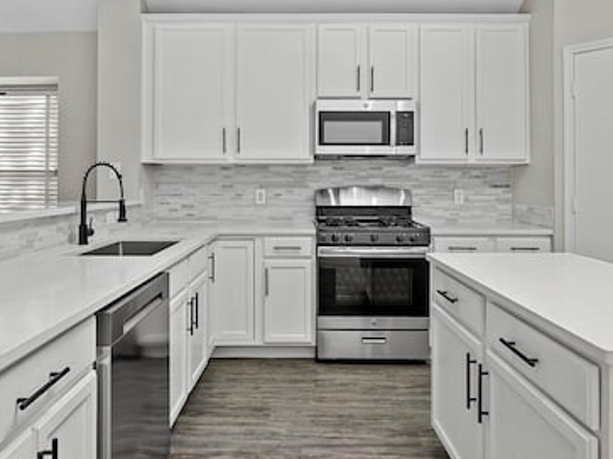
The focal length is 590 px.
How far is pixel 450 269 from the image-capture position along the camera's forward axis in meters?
2.40

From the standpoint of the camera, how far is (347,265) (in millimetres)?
4222

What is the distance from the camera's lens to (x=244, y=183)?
4915 millimetres

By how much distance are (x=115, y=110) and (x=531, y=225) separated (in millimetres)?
3303

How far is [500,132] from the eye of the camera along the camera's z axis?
15.1 feet

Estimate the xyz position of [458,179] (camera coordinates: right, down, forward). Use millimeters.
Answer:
(1270, -425, 4968)

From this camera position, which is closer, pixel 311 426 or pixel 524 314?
pixel 524 314

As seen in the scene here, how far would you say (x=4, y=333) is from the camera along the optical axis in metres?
1.27

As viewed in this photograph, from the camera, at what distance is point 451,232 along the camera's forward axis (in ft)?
14.1

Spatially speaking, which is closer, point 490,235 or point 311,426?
point 311,426

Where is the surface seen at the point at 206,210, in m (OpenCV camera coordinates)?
(-0.83, -0.17, 4.92)

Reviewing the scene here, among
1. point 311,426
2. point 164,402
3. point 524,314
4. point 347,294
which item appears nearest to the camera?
point 524,314

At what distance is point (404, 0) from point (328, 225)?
188 cm

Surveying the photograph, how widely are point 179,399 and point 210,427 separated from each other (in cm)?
26

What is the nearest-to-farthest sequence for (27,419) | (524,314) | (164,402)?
(27,419) < (524,314) < (164,402)

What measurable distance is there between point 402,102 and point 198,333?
91.1 inches

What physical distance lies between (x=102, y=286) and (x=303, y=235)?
2.50 metres

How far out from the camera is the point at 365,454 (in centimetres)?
282

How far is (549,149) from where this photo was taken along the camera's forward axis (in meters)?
4.28

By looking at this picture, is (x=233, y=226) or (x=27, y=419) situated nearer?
(x=27, y=419)

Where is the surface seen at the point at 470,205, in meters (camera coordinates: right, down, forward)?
(1.37, -0.21, 4.99)

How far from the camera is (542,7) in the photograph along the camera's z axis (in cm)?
428

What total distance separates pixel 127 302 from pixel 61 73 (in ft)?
12.5
